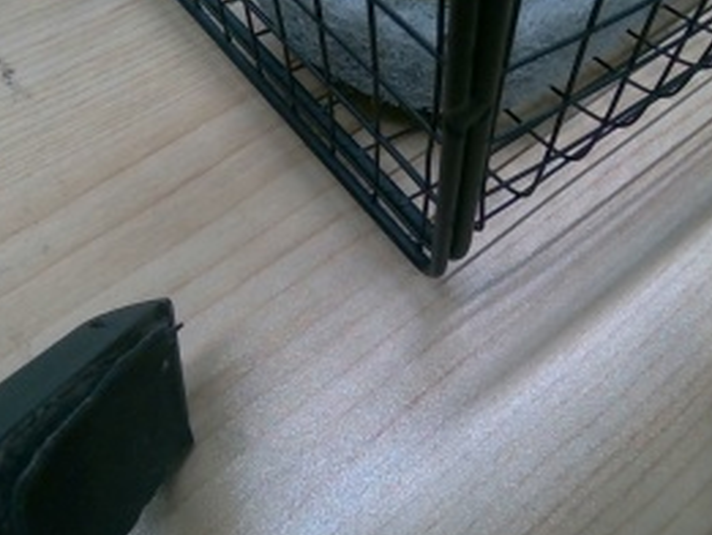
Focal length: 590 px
Seen from the camera, the spot at <28, 47> lies at a depth of 15.0 cm.
From the viewpoint of this photo, the spot at <53, 94> is 14.1 cm away.
From the lens, the spot at <612, 151> is about 12.1 cm away.
Relative to the camera, the spot at <383, 121> sits at a depth of 13.1 cm.
The spot at <500, 481> appears at a camera distance of 9.2 cm.
The spot at <383, 121> and the spot at <28, 47> are 8.8 cm apart.
From the lens, the spot at <372, 266> is about 11.3 cm away.
From where the picture was taken, the spot at <309, 107> is about 12.8 cm away.
